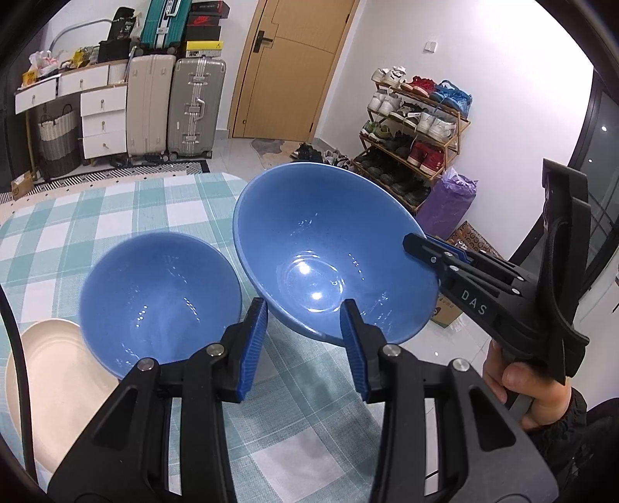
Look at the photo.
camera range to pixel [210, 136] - 5.9 ft
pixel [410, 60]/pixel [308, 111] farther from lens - pixel [308, 111]
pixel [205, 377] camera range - 0.2 ft
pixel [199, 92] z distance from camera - 4.8 ft
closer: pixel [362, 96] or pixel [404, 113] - pixel [404, 113]
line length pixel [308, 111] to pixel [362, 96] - 2.4 ft
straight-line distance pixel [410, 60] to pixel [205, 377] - 8.3 ft
